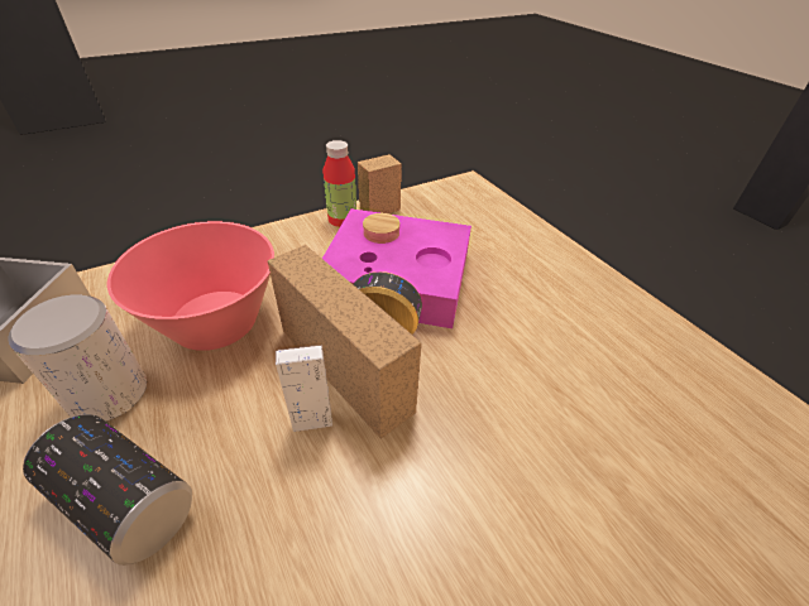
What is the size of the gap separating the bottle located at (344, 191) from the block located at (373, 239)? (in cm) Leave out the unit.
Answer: 3.0
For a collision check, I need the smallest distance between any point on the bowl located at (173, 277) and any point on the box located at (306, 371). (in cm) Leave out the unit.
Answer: 9.7
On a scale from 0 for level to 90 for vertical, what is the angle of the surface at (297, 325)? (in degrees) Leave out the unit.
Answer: 90
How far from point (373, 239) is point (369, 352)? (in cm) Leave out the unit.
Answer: 24.9
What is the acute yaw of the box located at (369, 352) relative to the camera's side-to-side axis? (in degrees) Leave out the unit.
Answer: 49
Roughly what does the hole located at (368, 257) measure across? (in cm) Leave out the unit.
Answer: 2.3
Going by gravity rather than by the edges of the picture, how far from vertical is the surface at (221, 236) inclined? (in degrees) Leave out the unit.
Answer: 22
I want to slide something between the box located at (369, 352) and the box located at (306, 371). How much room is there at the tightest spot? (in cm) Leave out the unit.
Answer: 2.0
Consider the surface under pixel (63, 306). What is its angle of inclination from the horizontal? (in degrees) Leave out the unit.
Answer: 0
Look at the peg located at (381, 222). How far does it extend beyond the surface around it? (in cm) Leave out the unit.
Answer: 1.6
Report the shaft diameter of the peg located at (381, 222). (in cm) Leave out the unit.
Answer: 4.9
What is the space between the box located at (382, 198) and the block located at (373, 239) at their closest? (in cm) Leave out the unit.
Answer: 5.4
